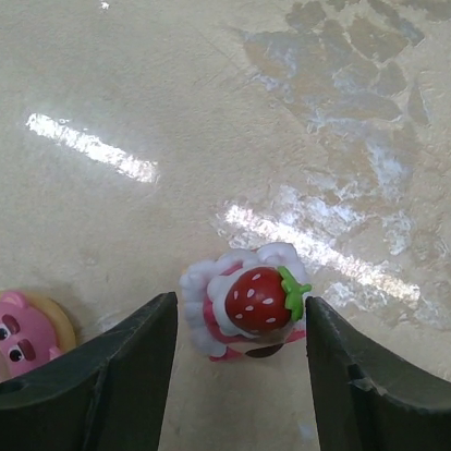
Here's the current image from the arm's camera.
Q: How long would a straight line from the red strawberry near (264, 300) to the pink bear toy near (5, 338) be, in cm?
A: 9.6 centimeters
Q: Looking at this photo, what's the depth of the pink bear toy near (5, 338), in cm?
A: 14.9 centimeters
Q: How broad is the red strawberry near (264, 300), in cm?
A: 2.0 centimeters
